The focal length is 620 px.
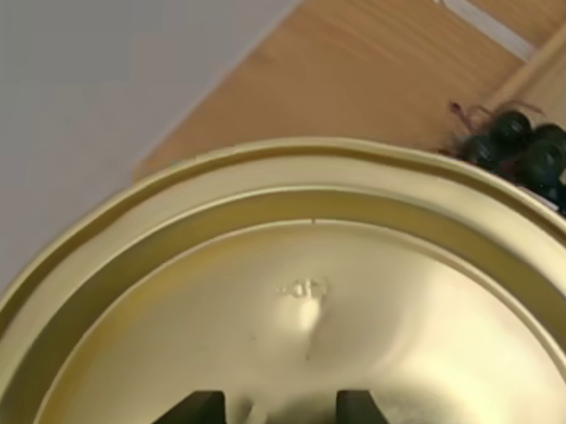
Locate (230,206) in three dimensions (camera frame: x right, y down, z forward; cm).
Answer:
(-1.2, -0.1, 14.7)

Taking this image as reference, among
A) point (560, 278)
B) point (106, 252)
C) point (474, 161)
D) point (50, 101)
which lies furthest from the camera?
point (50, 101)

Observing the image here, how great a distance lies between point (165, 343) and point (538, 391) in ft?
0.280

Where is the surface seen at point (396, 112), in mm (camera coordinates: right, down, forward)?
(71, -61, 384)

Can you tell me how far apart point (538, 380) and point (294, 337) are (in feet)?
0.181

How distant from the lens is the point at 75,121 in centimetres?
39.1

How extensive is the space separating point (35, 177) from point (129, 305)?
0.879 feet

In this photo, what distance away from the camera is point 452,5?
39.8 centimetres

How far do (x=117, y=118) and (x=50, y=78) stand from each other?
0.046m

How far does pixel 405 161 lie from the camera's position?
139 mm

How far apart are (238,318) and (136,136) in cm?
29.4

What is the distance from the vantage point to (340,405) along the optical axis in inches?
4.57

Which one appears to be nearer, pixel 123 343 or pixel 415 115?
pixel 123 343

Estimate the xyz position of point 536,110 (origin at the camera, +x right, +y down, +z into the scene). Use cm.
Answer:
(14.8, -5.9, 35.4)

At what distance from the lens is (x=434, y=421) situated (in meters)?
0.130

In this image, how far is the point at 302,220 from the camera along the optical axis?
0.148m

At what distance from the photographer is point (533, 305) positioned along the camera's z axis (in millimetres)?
130

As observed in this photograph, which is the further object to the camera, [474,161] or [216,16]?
[216,16]

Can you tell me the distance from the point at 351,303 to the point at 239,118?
0.927ft

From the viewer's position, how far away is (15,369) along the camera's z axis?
0.142m

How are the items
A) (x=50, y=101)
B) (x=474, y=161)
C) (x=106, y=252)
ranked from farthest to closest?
1. (x=50, y=101)
2. (x=474, y=161)
3. (x=106, y=252)

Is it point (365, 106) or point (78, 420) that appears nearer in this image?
point (78, 420)

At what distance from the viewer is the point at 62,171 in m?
0.399
